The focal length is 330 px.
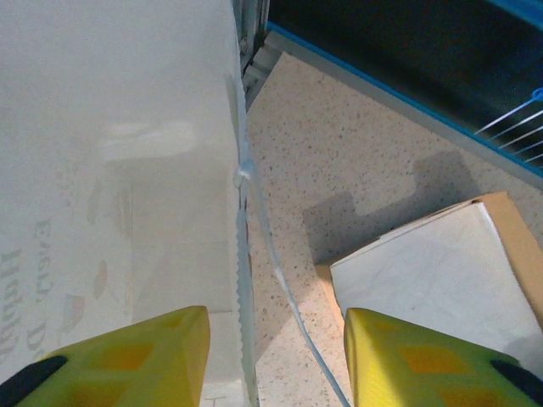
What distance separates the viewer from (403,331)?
7.4 cm

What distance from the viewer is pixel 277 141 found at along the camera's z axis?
1.252 ft

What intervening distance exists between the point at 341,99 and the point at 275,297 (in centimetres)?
24.4

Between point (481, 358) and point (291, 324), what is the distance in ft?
0.99

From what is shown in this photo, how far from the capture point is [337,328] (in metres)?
0.35

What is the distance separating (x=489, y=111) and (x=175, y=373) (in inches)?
17.09

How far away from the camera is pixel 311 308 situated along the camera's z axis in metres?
0.35

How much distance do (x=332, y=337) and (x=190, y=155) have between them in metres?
0.24

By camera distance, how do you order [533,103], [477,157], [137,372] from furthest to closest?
[477,157] → [533,103] → [137,372]

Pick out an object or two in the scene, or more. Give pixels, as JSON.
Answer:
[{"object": "white paper bag", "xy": [110, 170]}]

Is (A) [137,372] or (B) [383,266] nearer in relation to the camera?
(A) [137,372]

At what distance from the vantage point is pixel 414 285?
35.5 centimetres

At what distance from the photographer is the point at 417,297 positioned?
13.93 inches

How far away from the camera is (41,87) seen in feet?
0.65

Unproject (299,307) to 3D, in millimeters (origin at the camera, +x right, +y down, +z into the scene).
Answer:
(30, 112, 353)

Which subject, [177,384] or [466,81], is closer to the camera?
[177,384]

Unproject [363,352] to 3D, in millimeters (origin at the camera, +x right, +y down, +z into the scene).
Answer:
(21, 34, 74)

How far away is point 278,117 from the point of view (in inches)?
15.25
